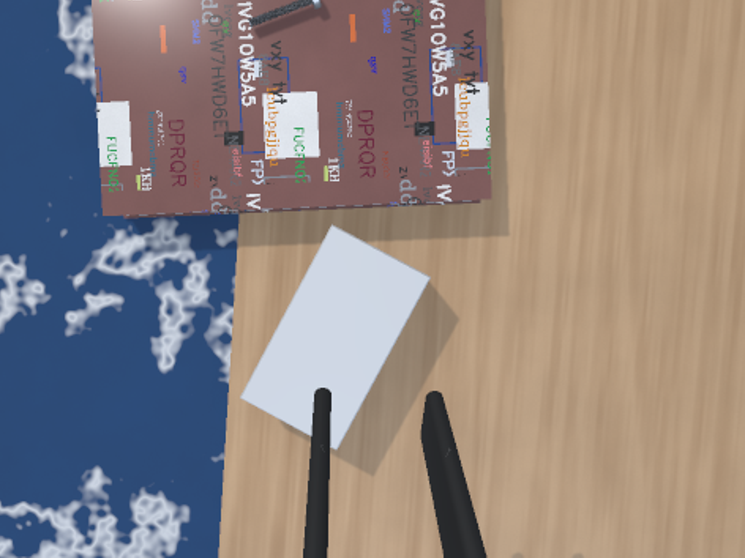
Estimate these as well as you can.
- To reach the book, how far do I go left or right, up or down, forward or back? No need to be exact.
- 36 mm to the left, 71 mm up, 163 mm forward
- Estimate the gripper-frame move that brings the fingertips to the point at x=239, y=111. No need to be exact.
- 63 mm to the left, 57 mm up, 158 mm forward
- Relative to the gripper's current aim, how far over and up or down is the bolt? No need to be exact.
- 36 mm to the left, 105 mm up
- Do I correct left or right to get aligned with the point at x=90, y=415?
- left
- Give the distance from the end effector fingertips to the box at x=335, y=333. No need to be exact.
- 111 mm
